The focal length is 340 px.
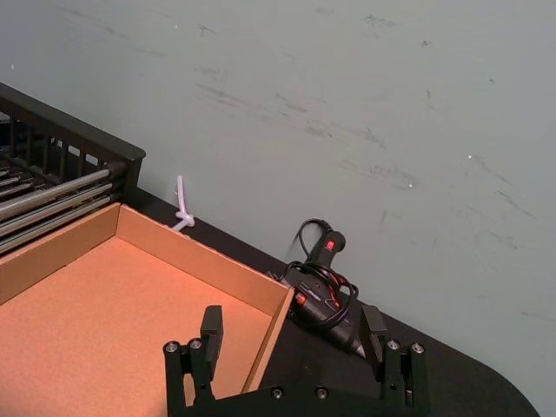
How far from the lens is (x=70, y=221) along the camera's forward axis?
30.3 cm

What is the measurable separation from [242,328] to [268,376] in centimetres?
5.0

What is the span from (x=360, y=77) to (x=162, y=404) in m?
0.335

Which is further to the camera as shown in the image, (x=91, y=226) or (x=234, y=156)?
(x=234, y=156)

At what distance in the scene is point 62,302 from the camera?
0.891 feet

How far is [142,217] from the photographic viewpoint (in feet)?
1.140

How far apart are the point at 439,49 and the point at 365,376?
0.314 metres

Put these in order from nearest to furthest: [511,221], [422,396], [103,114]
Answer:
[422,396]
[511,221]
[103,114]

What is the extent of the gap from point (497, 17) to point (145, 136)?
0.403 m

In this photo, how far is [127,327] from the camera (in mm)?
274

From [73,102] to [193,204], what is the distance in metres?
0.218

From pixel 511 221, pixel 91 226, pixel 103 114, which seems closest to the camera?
pixel 91 226

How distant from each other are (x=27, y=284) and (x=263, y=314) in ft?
0.665

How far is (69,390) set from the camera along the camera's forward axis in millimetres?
219

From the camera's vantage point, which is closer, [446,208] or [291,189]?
[446,208]

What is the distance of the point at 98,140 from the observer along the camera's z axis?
0.350 metres

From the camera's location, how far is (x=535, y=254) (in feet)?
1.155

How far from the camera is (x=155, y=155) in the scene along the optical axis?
1.479 feet

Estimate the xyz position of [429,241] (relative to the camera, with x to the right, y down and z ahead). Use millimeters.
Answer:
(167, 32, 381)

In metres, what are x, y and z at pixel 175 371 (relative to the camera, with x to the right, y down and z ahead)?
(-0.045, 0.067, 0.144)

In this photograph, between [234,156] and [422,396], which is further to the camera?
[234,156]

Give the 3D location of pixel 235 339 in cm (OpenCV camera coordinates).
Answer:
(-3.9, 11.1, 30.2)

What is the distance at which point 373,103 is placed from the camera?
351 millimetres
